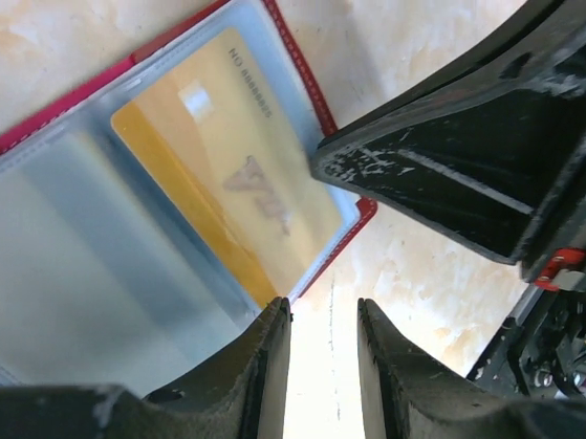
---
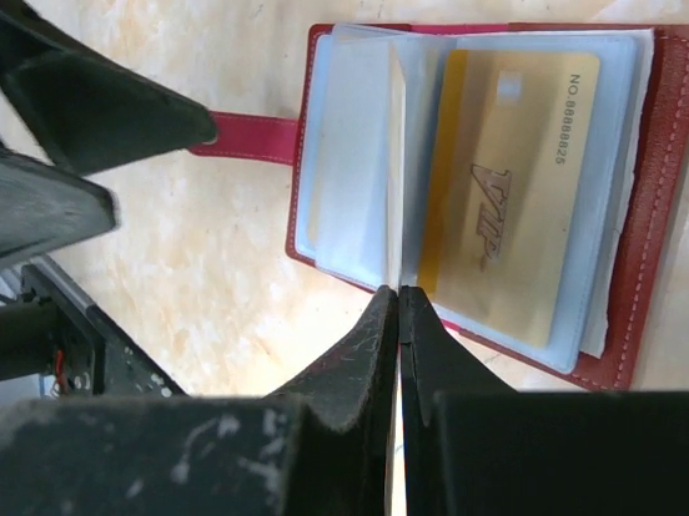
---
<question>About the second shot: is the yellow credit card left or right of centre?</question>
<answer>Right</answer>
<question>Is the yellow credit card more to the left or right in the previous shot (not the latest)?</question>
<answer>Left</answer>
